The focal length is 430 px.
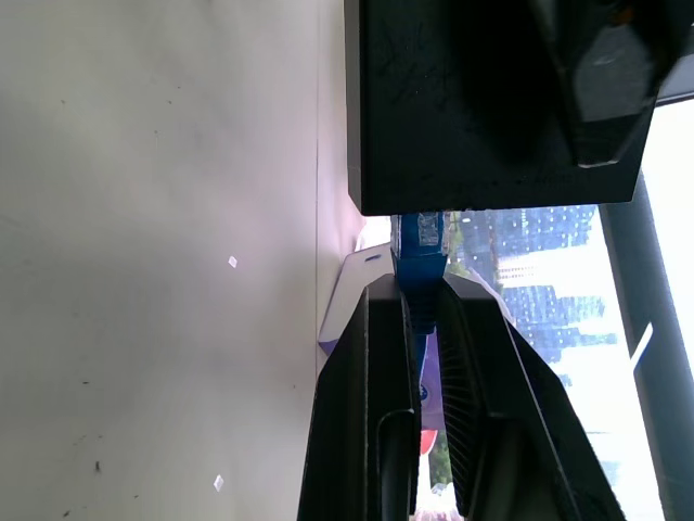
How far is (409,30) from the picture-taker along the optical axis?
6.0cm

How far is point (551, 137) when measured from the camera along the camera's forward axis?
0.210 feet

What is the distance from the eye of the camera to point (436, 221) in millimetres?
79

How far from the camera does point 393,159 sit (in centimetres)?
6.6

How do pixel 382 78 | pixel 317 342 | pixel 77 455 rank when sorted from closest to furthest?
pixel 382 78
pixel 77 455
pixel 317 342

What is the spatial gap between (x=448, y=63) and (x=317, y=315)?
10.76 inches

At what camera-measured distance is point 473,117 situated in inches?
2.47

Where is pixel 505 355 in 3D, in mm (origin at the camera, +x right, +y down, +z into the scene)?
(25, 14, 65)

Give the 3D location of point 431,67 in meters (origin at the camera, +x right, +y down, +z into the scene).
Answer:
(0.013, -0.028, 0.061)

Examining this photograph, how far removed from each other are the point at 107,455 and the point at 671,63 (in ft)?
0.51

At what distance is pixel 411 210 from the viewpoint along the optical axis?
70 mm

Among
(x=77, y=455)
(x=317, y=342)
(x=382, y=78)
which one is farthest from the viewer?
(x=317, y=342)

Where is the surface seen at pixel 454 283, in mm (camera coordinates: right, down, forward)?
(22, 4, 83)

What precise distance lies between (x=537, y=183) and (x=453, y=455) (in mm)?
47

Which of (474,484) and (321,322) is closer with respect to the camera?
(474,484)

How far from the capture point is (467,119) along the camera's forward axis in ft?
0.21

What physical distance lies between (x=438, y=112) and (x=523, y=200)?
0.067 feet

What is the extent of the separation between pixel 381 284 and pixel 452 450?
0.04 m

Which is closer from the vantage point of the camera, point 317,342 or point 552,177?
point 552,177

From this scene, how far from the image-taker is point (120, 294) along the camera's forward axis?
13.6cm

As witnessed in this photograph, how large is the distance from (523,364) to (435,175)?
3.3 centimetres

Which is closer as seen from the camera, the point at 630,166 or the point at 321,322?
the point at 630,166

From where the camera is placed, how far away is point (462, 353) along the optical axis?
0.07 m
